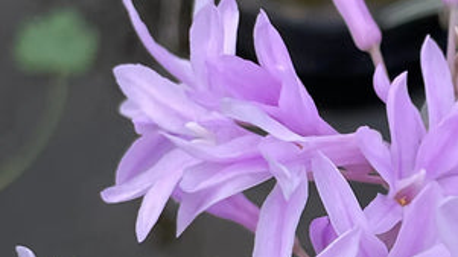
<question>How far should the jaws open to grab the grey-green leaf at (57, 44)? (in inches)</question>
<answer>Around 1.4 in across.</answer>
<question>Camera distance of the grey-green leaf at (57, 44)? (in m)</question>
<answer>It's 0.691 m away.</answer>
